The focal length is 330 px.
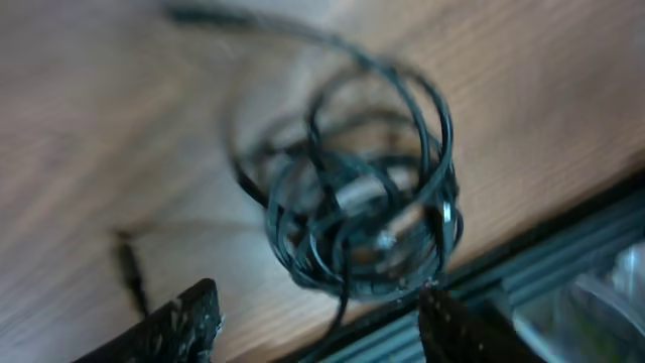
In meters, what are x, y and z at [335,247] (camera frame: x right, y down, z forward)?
(0.007, 0.039, 0.194)

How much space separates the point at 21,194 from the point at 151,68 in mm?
91

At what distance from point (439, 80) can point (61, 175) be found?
0.20 metres

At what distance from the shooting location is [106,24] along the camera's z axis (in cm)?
13.8

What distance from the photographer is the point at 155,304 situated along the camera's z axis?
0.672ft

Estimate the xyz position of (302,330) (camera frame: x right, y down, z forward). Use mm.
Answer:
(-16, 112, 246)

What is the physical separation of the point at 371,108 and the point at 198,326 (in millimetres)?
140

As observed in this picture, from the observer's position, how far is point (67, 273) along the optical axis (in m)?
0.18

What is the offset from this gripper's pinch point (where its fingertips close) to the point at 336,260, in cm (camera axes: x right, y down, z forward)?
(0.8, 1.3, 10.1)

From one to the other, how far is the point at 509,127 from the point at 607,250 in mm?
147

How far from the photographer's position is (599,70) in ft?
0.68

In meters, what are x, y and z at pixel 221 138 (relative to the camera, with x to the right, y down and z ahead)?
(-0.053, -0.023, 0.170)

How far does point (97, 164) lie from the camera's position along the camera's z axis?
0.16 meters

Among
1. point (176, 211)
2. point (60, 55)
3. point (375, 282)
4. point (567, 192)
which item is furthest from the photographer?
point (567, 192)

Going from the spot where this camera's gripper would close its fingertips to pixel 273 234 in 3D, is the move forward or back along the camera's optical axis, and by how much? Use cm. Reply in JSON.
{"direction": "forward", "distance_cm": 9.6}

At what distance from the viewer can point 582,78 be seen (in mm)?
207

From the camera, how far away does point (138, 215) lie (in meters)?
0.18

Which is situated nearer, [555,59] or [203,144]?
[203,144]

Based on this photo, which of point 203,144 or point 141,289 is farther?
point 141,289

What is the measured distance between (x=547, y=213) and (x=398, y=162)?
143mm

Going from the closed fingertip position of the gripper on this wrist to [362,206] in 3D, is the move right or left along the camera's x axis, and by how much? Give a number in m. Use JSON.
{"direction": "right", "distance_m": 0.024}

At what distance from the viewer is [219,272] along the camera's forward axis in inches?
8.10

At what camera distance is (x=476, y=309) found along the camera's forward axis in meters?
0.25

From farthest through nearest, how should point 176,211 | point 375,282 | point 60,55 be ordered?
1. point 375,282
2. point 176,211
3. point 60,55

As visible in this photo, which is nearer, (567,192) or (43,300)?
(43,300)

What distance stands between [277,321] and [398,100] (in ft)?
0.57

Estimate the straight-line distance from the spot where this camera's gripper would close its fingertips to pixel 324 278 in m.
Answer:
0.11
